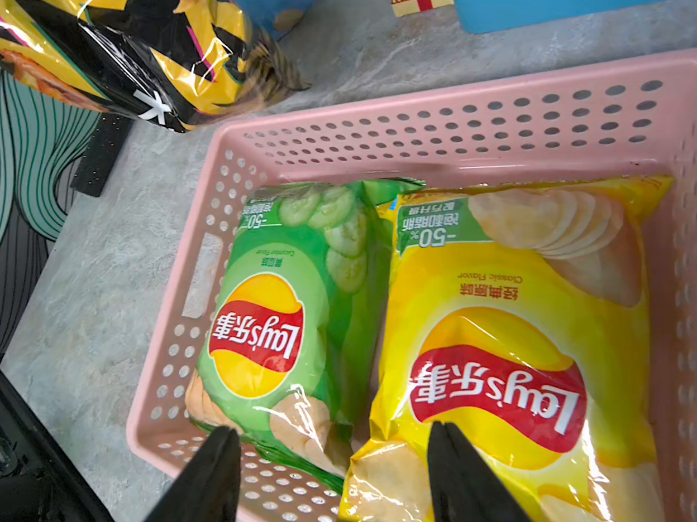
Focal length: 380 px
Where does the yellow bag at x=515, y=354 sit laterally compared with the fingertips?
A. 9 cm right
B. 9 cm left
A. 9 cm right
Along the line the hand is pointing, how far ahead of the fingertips does the pink basket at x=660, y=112 lie?
A. 66 cm
B. 143 cm
C. 31 cm
D. 14 cm
D. 14 cm
Looking down the gripper's axis, how far ahead of the tips is the yellow bag at x=515, y=354?
A. 12 cm
B. 7 cm
C. 19 cm
B. 7 cm
What left/right and up/down correction puts the pink basket dead ahead of the jaws?
A. 17 cm right, 5 cm up
B. 17 cm left, 5 cm up
C. 17 cm left, 5 cm down
D. 17 cm right, 5 cm down
A. 17 cm right, 5 cm up
